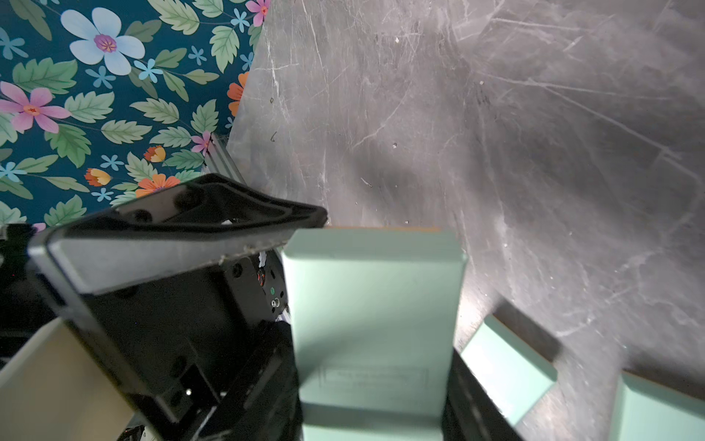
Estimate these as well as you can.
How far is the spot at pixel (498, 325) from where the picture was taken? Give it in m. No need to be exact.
Approximately 0.19 meters.
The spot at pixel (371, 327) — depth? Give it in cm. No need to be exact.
About 8 centimeters from the camera.
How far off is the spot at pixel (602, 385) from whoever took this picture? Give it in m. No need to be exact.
Roughly 0.16 meters.
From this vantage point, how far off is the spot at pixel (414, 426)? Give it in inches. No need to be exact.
About 3 inches.
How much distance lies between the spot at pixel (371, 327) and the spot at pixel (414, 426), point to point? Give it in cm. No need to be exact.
4 centimeters or so.
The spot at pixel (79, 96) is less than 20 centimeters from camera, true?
No.
